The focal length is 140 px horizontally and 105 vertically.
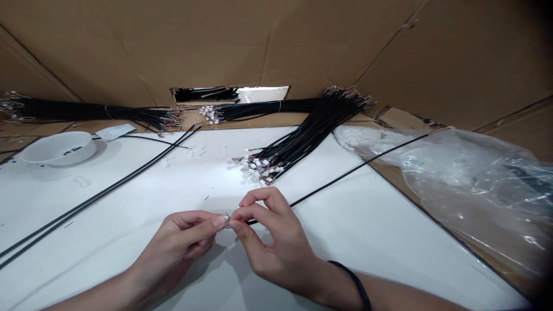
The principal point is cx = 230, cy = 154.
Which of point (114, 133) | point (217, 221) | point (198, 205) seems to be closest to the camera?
point (217, 221)

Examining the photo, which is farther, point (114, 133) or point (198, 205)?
point (114, 133)

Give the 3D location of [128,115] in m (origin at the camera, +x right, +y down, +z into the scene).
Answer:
(-0.309, -0.156, 0.412)

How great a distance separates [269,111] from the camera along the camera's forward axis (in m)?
0.457

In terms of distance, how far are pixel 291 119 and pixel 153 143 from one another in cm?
43.1

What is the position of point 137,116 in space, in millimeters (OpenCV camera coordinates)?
(-277, -153, 406)

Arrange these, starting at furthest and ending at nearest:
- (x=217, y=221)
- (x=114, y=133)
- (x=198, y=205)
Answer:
(x=114, y=133) > (x=198, y=205) > (x=217, y=221)

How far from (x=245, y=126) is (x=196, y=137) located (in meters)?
0.155

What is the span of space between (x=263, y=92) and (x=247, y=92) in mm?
85

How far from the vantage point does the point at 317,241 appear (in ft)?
0.639

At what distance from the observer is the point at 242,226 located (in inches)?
5.82

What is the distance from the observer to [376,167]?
0.299 metres

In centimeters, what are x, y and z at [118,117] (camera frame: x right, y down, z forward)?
(-34.6, -15.4, 42.1)

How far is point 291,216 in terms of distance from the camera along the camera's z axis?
0.139 m

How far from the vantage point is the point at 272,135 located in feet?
1.281

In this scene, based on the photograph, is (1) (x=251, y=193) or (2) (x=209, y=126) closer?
(1) (x=251, y=193)

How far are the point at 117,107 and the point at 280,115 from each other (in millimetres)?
503

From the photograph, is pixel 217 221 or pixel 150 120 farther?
pixel 150 120

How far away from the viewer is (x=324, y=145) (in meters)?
0.360

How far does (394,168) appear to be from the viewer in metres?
0.295

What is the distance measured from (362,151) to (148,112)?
1.884ft

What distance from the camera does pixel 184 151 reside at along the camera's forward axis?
13.16 inches

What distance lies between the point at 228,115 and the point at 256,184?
0.293 m
